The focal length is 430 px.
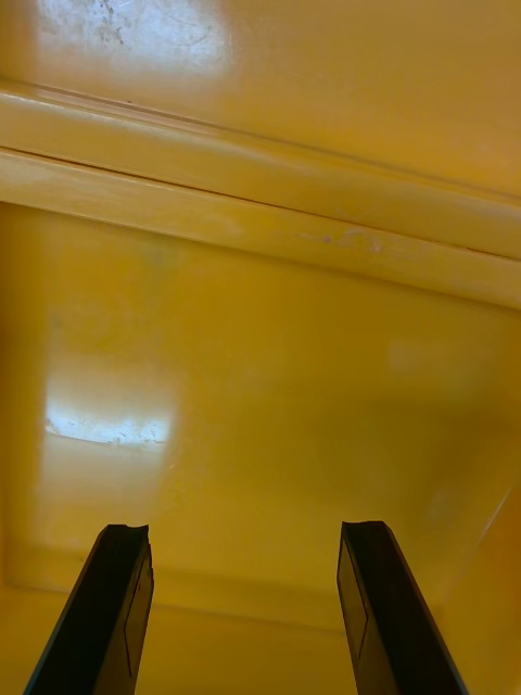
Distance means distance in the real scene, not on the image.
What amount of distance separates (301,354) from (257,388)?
0.03 meters

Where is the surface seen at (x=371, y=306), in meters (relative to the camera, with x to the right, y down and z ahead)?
(0.059, -0.015, 0.208)

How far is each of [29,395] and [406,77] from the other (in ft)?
0.77

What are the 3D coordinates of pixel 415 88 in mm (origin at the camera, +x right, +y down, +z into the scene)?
(67, -100, 170)

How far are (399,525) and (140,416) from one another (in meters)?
0.17

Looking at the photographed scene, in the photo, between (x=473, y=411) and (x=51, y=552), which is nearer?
(x=473, y=411)

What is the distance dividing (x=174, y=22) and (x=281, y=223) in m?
0.10

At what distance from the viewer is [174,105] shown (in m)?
0.17

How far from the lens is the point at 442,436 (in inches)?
9.32

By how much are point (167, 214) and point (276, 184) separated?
34mm

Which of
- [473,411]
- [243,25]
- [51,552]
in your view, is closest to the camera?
[243,25]

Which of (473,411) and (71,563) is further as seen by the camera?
(71,563)

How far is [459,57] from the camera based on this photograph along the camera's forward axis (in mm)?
166

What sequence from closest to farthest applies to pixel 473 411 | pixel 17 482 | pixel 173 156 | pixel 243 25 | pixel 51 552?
1. pixel 173 156
2. pixel 243 25
3. pixel 473 411
4. pixel 17 482
5. pixel 51 552

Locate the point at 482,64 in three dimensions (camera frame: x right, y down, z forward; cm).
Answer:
(9.2, -10.8, 16.7)

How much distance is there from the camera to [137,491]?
0.26m

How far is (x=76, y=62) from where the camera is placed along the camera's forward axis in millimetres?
169

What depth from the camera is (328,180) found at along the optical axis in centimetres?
12.4

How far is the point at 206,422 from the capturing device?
23.6cm

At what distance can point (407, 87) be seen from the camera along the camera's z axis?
0.559 feet

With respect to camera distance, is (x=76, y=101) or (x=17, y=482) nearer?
(x=76, y=101)

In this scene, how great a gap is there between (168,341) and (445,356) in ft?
0.46

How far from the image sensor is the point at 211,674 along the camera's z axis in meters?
0.27
